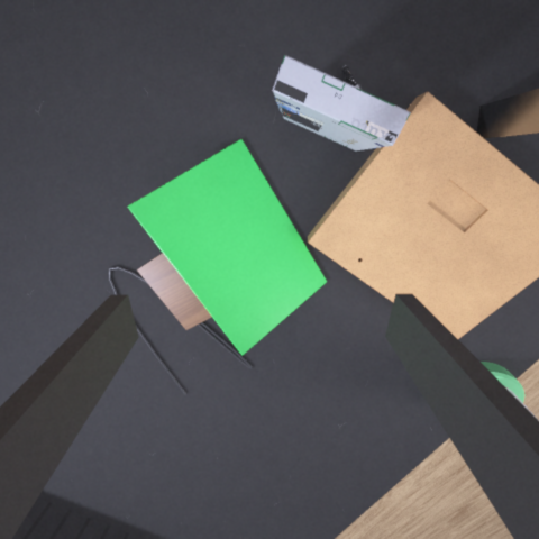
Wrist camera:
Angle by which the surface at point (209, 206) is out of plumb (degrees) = 55
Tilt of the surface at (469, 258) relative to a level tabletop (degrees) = 0
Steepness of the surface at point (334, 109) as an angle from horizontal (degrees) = 1
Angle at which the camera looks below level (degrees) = 67
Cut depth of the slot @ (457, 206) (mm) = 4
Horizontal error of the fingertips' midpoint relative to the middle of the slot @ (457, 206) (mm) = 155
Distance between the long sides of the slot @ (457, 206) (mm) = 26
